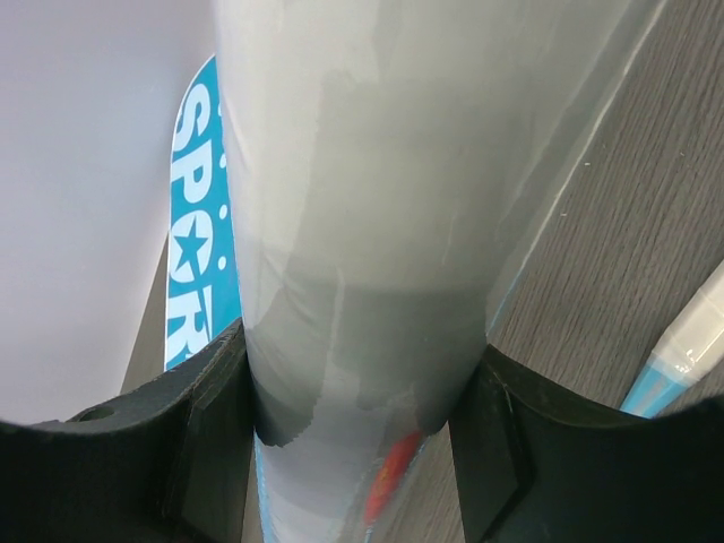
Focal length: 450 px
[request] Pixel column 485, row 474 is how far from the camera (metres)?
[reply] Around 0.089 m
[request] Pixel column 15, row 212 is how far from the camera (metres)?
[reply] Around 0.546 m
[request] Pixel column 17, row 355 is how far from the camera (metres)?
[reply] Around 0.597 m
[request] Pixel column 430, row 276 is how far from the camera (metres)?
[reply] Around 0.067 m
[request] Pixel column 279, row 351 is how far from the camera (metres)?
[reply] Around 0.085 m
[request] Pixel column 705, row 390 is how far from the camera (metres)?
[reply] Around 0.223 m
